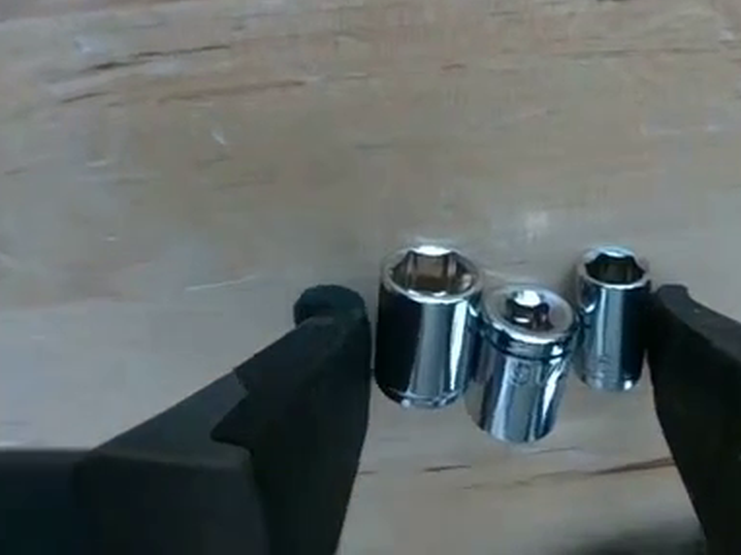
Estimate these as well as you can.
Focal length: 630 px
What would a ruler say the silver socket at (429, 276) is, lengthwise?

0.025 m

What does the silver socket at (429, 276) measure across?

0.014 m

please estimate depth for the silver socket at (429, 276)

0.096 m

